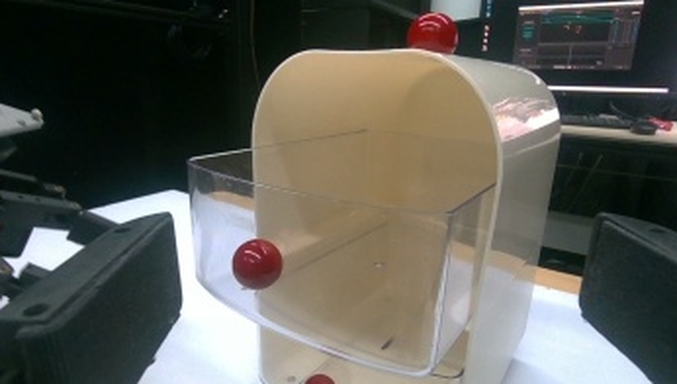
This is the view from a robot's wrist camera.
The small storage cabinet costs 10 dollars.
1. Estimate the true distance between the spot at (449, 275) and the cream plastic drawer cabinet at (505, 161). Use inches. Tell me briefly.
From the spot at (449, 275) to the cream plastic drawer cabinet at (505, 161) it is 2.1 inches.
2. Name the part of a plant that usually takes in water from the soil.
The roots
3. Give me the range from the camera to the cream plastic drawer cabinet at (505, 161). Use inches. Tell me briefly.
Along the camera's viewing axis, the cream plastic drawer cabinet at (505, 161) is 6.2 inches out.
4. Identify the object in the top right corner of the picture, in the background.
It is a computer monitor that is switched on.
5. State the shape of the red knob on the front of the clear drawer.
Round, like a ball
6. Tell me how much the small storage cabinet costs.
The small storage cabinet costs 10 dollars.
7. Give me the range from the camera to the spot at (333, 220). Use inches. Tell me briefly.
Seen from the camera, the spot at (333, 220) lies at a depth of 5.5 inches.
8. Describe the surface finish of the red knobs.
Smooth and glossy
